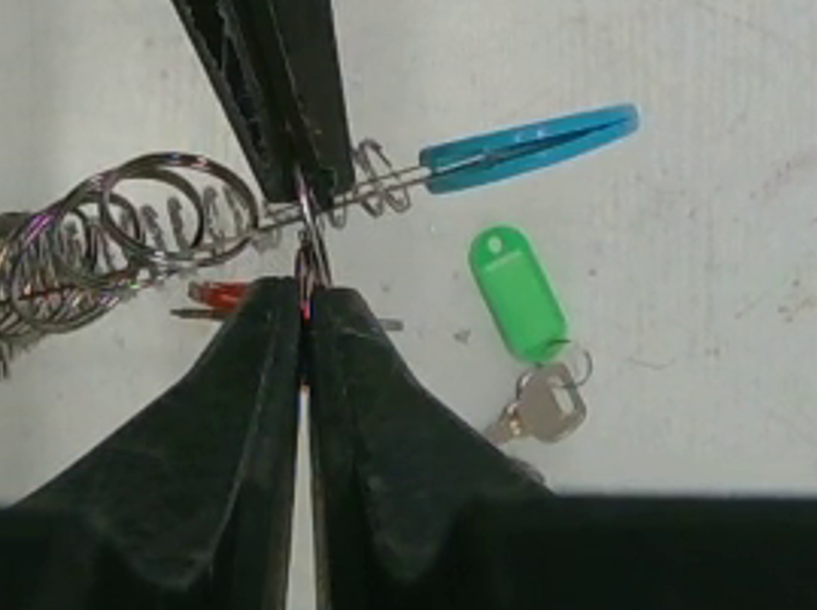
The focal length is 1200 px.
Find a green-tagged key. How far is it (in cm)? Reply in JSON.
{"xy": [520, 295], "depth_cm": 40.8}
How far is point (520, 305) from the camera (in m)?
0.408
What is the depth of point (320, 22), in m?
0.145
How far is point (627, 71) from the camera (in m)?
0.427
